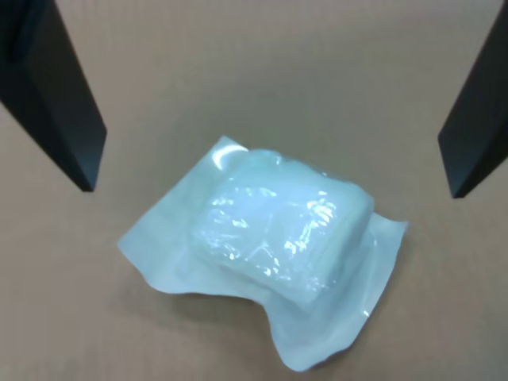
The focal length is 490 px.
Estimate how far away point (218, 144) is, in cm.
19.5
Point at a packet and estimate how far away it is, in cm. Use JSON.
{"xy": [277, 247], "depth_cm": 15.2}
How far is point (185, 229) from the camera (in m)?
0.173
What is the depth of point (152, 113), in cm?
22.3
